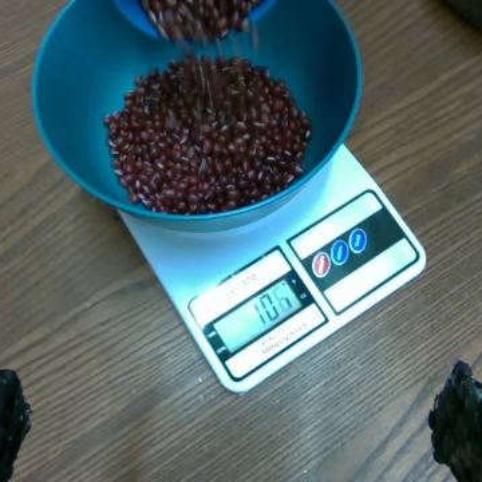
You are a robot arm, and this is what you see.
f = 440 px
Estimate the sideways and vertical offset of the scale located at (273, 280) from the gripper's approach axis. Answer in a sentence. It's 0.022 m right and 0.067 m down in the gripper's frame.
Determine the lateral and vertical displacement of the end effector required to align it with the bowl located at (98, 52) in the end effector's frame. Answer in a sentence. That's 0.085 m left and 0.060 m up.
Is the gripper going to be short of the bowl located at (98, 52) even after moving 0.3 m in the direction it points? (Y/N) N.
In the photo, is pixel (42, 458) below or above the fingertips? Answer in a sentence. Pixel (42, 458) appears below the fingertips in the photo.
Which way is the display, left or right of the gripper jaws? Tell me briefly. Right, judging by the image.
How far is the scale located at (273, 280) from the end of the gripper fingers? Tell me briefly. 0.175 m away.
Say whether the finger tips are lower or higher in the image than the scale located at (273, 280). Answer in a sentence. In the image, the finger tips appear lower than the scale located at (273, 280).
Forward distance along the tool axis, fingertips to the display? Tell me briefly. About 0.149 m, forward only.
